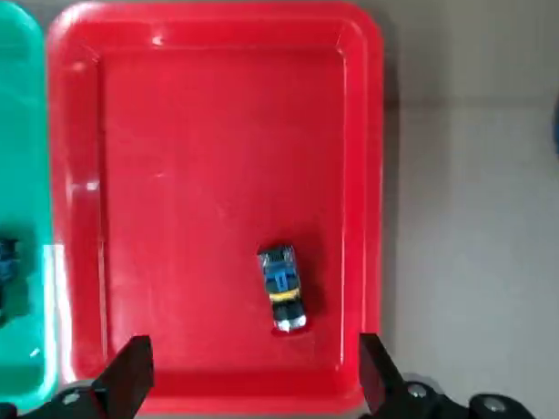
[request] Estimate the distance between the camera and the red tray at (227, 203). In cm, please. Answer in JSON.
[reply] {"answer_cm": 30.8}
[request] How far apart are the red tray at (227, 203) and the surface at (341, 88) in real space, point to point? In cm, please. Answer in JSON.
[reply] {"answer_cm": 13.9}
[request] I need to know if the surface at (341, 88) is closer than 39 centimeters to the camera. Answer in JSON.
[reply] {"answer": true}
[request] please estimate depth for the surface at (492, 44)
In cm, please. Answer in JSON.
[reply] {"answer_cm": 30.6}
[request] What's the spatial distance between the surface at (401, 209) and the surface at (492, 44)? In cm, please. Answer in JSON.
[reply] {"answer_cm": 16.2}
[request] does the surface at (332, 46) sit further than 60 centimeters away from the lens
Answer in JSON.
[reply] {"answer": false}
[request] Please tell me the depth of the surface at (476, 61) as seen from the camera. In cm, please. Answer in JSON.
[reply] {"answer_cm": 30.6}
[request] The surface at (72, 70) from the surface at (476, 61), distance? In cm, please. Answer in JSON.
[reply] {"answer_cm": 34.0}
